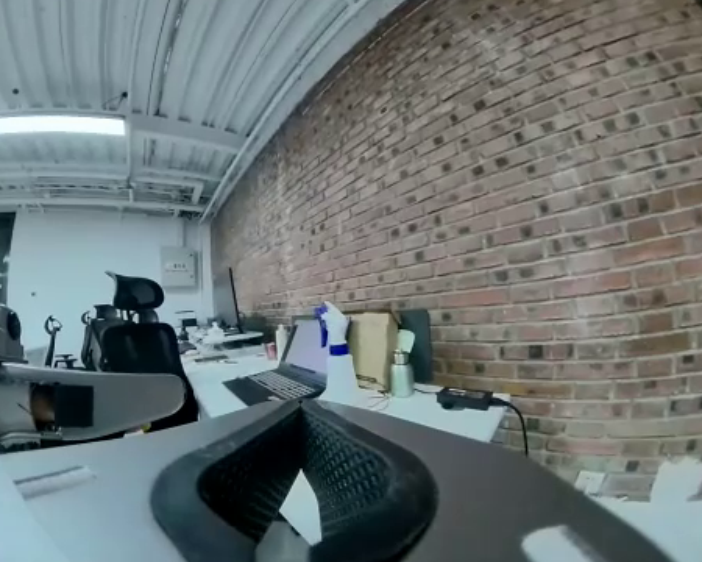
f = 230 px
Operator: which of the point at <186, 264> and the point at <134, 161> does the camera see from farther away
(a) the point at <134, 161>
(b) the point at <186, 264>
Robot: (b)
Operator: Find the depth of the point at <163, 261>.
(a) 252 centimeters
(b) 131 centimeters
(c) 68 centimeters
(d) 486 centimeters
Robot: (a)
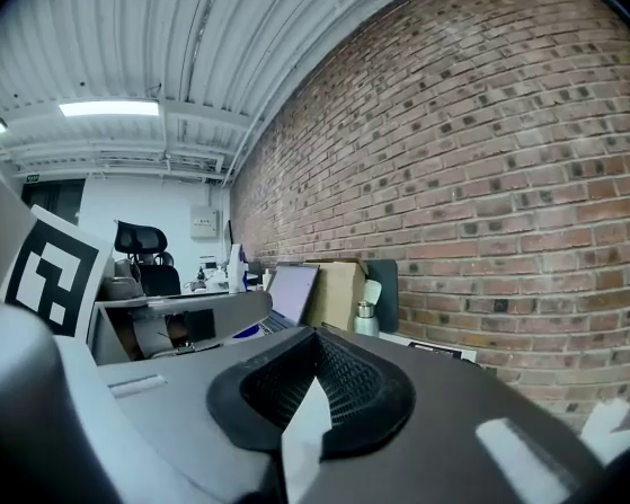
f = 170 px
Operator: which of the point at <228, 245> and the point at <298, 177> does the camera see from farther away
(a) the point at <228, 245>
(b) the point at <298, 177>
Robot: (a)
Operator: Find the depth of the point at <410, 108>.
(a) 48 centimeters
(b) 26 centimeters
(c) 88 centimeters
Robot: (a)
